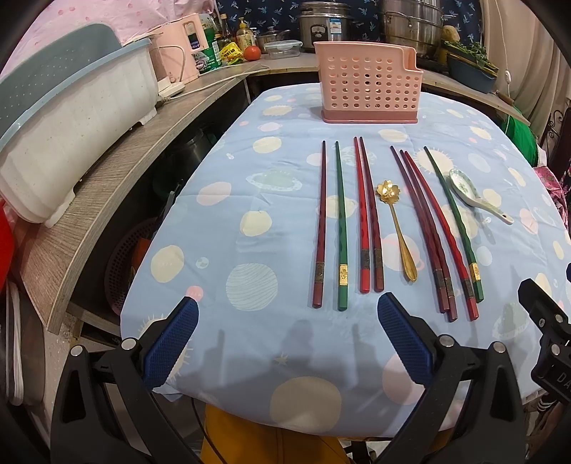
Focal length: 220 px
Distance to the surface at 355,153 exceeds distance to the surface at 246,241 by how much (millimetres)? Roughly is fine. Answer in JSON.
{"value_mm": 61}

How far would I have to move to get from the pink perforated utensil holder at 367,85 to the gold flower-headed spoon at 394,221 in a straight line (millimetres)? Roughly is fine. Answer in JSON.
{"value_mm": 236}

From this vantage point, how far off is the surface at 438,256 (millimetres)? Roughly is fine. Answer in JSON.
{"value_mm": 170}

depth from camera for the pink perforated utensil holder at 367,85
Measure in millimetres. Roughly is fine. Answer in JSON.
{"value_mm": 278}

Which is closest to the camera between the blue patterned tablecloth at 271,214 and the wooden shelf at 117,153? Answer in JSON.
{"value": "blue patterned tablecloth"}

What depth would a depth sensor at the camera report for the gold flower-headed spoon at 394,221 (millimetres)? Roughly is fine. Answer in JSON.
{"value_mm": 205}

